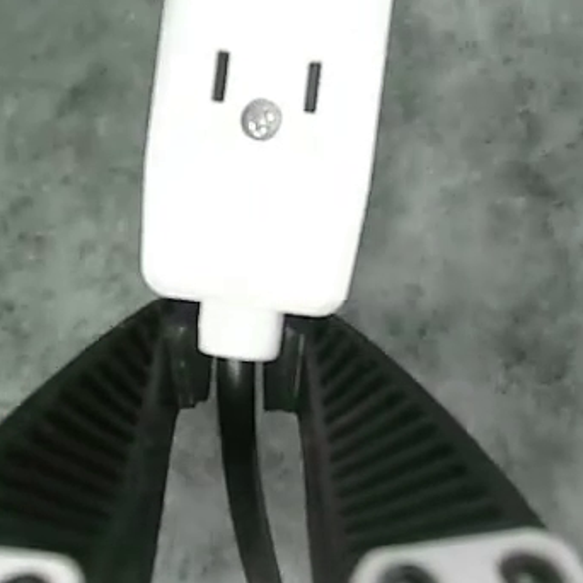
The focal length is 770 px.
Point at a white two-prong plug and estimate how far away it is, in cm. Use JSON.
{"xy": [266, 98], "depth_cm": 10.0}
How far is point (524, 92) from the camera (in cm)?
13.1
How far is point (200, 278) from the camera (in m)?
0.10
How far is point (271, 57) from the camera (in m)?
0.10
